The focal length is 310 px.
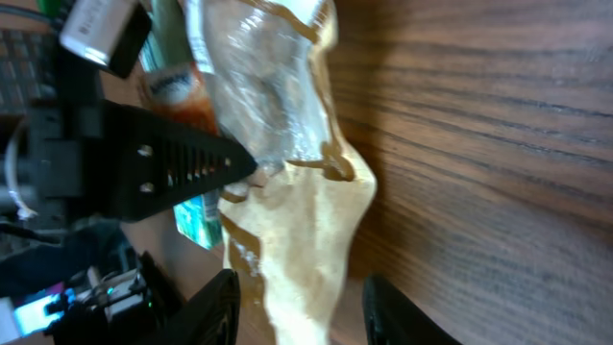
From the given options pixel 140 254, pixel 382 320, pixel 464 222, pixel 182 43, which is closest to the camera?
pixel 382 320

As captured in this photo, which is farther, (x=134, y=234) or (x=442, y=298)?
(x=134, y=234)

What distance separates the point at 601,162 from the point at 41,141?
8.40 inches

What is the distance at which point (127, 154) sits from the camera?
16.9 centimetres

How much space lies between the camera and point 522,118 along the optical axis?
0.314ft

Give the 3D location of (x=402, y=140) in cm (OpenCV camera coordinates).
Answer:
(3.9, -1.3, 12.8)

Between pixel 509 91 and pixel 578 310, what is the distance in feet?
0.232

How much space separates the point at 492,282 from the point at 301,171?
9.1 cm

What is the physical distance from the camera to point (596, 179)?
0.282 ft

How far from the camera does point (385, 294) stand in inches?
2.98

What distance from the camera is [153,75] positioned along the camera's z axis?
20.3cm

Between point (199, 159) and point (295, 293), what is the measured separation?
97 millimetres

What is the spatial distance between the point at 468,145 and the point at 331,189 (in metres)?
0.057

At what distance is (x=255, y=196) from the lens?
17.1 cm

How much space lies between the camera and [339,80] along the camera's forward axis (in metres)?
0.145

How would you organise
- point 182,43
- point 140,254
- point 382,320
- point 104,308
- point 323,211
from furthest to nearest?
point 140,254 > point 104,308 > point 182,43 > point 323,211 > point 382,320

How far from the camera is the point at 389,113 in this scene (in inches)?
5.10

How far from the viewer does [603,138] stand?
0.083m

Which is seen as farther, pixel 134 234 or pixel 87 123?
pixel 134 234

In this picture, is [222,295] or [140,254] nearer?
[222,295]

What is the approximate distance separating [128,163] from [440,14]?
16.4cm

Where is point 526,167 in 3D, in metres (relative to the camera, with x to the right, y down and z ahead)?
(0.069, -0.002, 0.098)

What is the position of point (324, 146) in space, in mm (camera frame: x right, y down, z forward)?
(8, -12, 139)
